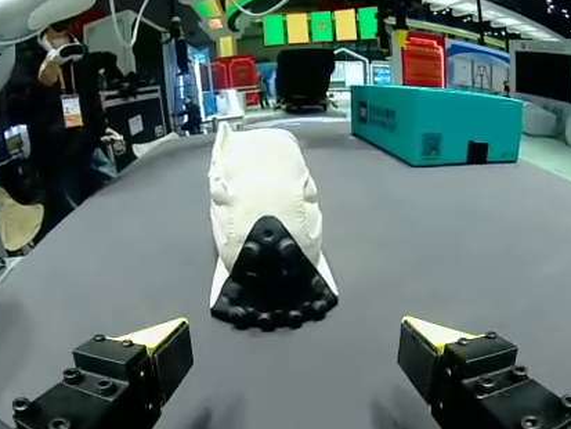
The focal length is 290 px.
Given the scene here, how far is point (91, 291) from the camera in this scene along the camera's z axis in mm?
226

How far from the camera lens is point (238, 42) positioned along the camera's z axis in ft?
20.056

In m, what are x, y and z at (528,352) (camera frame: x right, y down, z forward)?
(0.158, 0.090, 0.126)

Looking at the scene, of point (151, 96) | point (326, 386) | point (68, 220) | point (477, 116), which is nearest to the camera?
point (326, 386)

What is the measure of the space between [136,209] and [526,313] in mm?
483

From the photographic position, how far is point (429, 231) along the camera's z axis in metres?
0.280

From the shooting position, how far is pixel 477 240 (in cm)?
25.5

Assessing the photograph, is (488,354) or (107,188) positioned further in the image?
(107,188)

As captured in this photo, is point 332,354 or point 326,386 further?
point 332,354

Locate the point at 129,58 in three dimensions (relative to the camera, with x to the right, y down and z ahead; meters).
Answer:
(-2.683, -2.653, 3.981)

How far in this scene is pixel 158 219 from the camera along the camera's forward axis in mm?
363

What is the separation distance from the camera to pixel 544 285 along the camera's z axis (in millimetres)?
174

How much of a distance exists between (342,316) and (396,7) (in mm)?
566

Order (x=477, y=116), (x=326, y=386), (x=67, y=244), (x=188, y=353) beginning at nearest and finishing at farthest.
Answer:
1. (x=188, y=353)
2. (x=326, y=386)
3. (x=67, y=244)
4. (x=477, y=116)

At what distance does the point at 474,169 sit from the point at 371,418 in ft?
1.647

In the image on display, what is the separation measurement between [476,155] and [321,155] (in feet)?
1.049

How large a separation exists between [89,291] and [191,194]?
24.0 centimetres

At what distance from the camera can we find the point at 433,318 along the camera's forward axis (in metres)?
0.174

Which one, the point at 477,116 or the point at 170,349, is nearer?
the point at 170,349

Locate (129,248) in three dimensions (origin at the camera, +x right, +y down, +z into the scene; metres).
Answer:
(-0.177, 0.038, 0.298)

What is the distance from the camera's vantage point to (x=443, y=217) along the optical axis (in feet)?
1.000

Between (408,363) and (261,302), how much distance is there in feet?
0.346

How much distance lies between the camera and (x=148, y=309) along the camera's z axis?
0.206 metres
